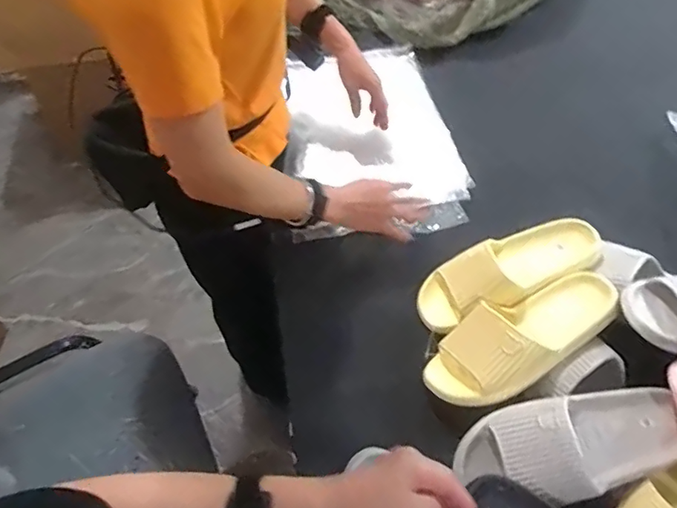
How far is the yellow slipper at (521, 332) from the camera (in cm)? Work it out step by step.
Opposite edges: (436, 396), (597, 272)
True size across the view ≈ 25.1 cm
Size in the image = sqrt((597 - 436)^2 + (396 - 272)^2) = 203 px
Focal length ≈ 530 px
Depth = focal length * true size / size in the image = 530 * 25.1 / 203 = 65.5 cm
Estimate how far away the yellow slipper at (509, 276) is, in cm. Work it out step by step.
Opposite edges: (417, 311), (594, 228)
True size across the view ≈ 26.5 cm
Size in the image = sqrt((594 - 417)^2 + (311 - 228)^2) = 195 px
Depth = focal length * true size / size in the image = 530 * 26.5 / 195 = 72.0 cm
